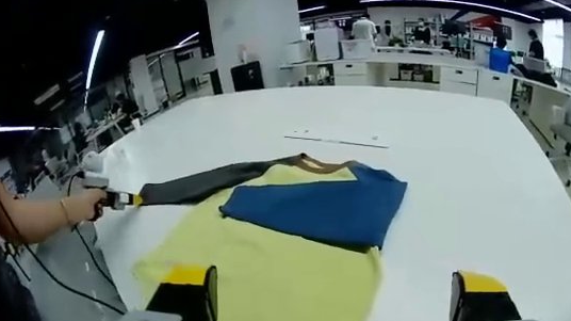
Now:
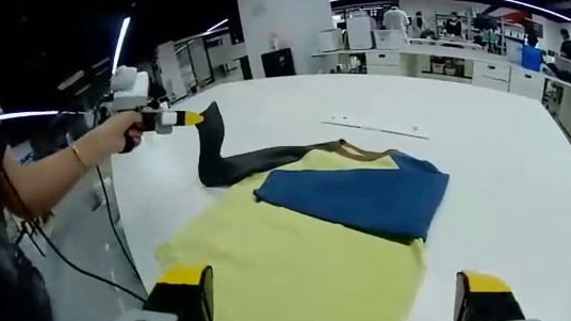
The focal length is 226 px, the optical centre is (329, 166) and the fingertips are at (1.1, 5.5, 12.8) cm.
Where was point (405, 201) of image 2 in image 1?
[362, 211]
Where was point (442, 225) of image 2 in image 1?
[400, 232]
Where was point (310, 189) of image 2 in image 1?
[272, 203]
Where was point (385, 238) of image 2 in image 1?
[343, 247]
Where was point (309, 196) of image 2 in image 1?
[271, 211]
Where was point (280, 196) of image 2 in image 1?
[244, 211]
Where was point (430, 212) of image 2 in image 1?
[387, 221]
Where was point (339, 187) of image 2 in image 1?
[299, 200]
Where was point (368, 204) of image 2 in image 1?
[326, 215]
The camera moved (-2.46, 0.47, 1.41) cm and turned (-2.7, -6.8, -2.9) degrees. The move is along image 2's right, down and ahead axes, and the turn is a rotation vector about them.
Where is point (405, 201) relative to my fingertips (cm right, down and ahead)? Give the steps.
Same point in image 1: (362, 211)
Lens distortion: too large to triangulate
Depth by eye ≈ 31.0 cm
Right of the camera ≈ 11.0 cm
Down from the camera ≈ 5.0 cm
Offset = (right, down, depth) − fingertips = (11.0, 5.0, 31.0) − (1.1, 5.5, 12.8) = (9.9, -0.5, 18.2) cm
Between the fingers? no
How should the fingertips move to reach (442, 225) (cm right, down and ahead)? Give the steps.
Same point in image 1: (400, 232)
Lens distortion: too large to triangulate
Depth by eye ≈ 27.6 cm
Right of the camera ≈ 15.6 cm
Down from the camera ≈ 8.1 cm
Offset = (right, down, depth) − fingertips = (15.6, 8.1, 27.6) − (1.1, 5.5, 12.8) = (14.5, 2.6, 14.8) cm
Between the fingers? no
